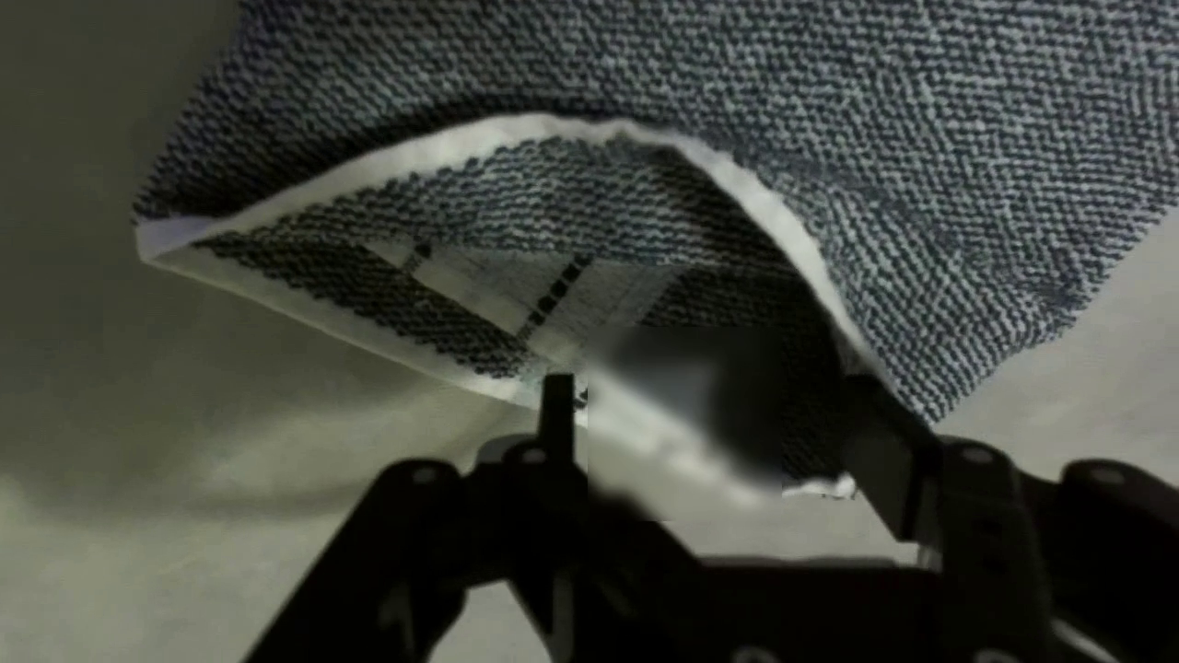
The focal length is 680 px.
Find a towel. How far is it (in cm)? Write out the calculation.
Location: (489, 180)
Edge pixels: (138, 247), (1131, 247)
Size in pixels = 1131 - 138 = 993 px
Physical size: about 26.1 cm
Distance = focal length * physical size / size in pixels = 680 * 26.1 / 993 = 17.9 cm
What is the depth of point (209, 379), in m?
0.225
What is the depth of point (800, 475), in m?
0.218
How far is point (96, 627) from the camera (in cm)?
28.3
